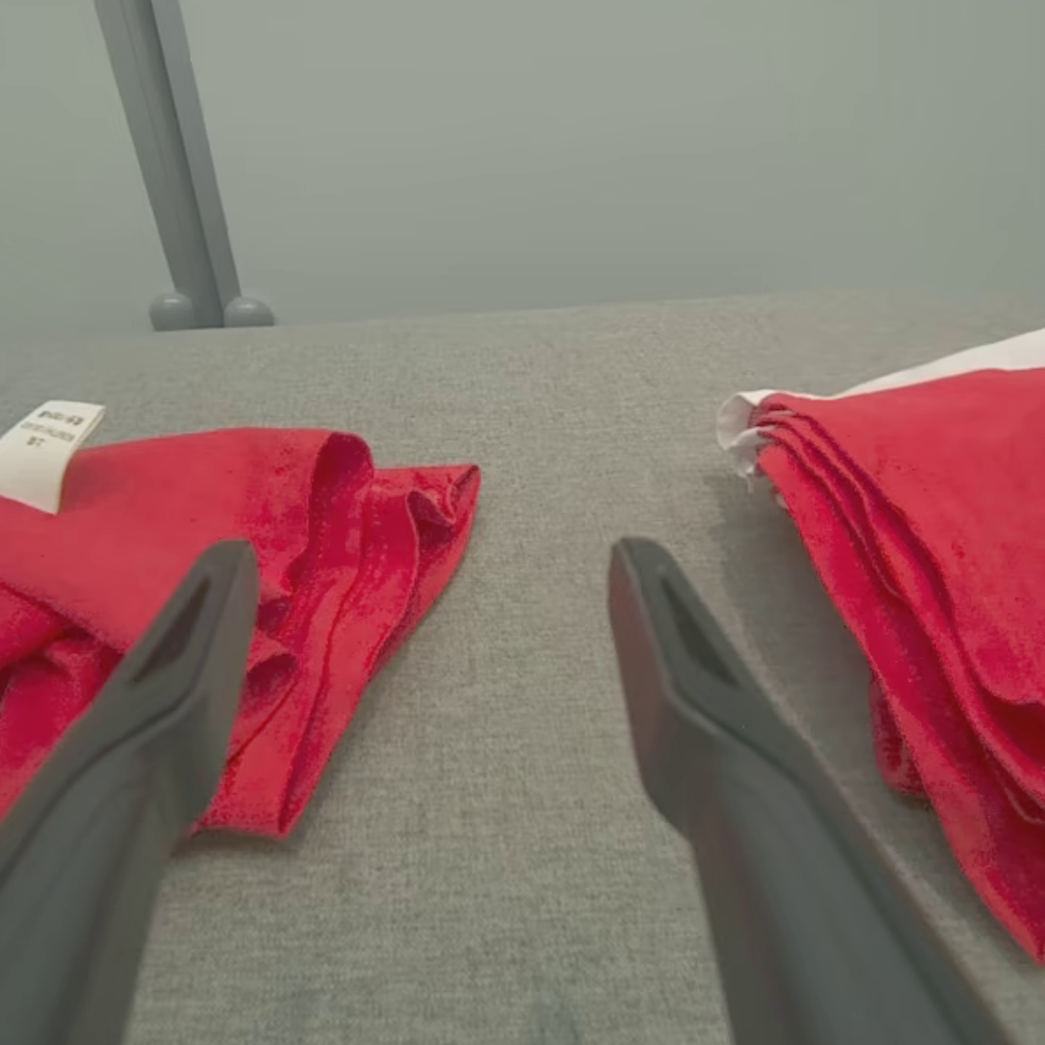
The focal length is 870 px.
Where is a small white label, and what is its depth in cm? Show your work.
Pixel: (29, 460)
Opposite edges: (13, 497), (58, 402)
Span in pixels = √((58 − 13)² + (497 − 402)²) = 105 px
Actual span ≈ 2.8 cm
Distance = focal length × actual span / span in pixels = 870 × 2.8 / 105 = 23.2 cm
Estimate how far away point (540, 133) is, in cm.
62.8
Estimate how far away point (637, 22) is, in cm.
58.0
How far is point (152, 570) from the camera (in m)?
0.201
